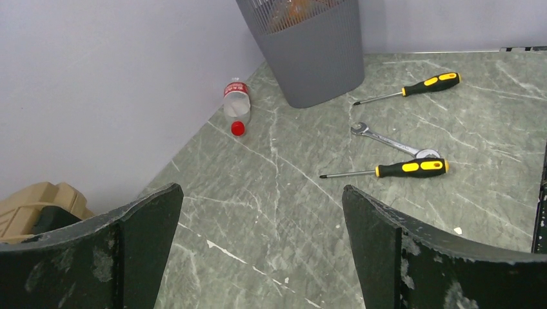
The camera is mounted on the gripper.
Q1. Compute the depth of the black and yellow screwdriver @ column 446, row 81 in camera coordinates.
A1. It's about 52.7 centimeters away.

